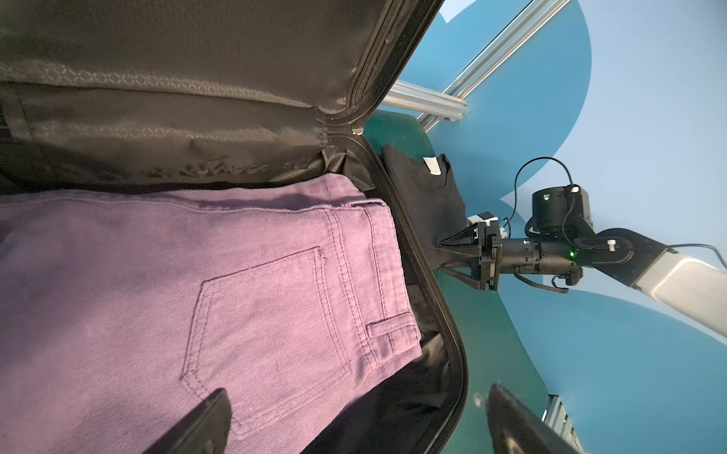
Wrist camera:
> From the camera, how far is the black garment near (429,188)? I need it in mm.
513 millimeters
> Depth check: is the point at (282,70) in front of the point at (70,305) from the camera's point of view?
no
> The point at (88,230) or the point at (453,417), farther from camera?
the point at (453,417)
